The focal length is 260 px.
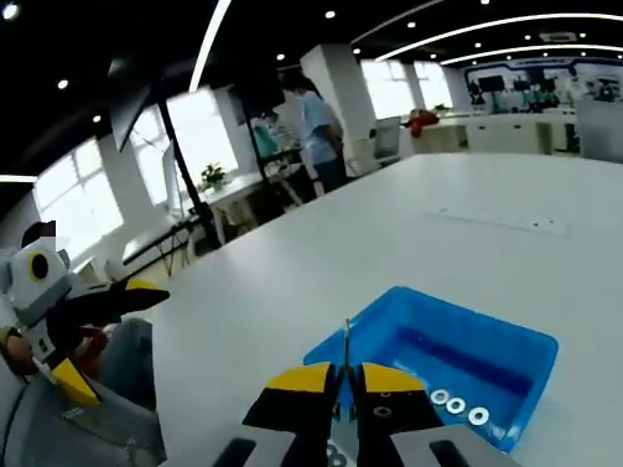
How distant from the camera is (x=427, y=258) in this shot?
355 mm

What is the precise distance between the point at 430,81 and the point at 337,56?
3065 millimetres

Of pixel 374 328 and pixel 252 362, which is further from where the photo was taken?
pixel 252 362

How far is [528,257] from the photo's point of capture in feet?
0.859

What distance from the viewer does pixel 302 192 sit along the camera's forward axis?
2581 millimetres

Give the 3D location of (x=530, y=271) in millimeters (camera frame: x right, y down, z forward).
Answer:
(269, 48, 238)

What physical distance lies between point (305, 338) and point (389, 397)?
237mm

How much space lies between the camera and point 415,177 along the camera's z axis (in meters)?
0.763

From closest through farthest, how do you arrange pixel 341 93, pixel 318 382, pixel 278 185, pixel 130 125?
pixel 318 382 → pixel 130 125 → pixel 278 185 → pixel 341 93

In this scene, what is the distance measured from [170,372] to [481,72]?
21.805 ft

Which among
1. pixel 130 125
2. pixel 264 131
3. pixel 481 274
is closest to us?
pixel 481 274

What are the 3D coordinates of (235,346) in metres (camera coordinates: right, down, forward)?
(-0.104, 0.148, 0.317)

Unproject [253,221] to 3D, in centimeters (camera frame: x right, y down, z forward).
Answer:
(-70.0, -14.7, 309.1)

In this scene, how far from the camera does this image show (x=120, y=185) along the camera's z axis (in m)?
3.454

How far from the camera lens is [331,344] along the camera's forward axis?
0.677 feet

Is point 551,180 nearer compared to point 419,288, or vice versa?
point 419,288

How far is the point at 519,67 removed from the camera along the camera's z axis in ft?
10.034

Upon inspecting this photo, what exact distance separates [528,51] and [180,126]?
271.13 inches

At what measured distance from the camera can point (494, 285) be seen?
250 millimetres

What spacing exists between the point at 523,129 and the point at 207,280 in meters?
2.579

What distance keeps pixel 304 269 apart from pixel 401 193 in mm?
364

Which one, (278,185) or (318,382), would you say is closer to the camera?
(318,382)

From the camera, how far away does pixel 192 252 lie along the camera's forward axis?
204.0 centimetres
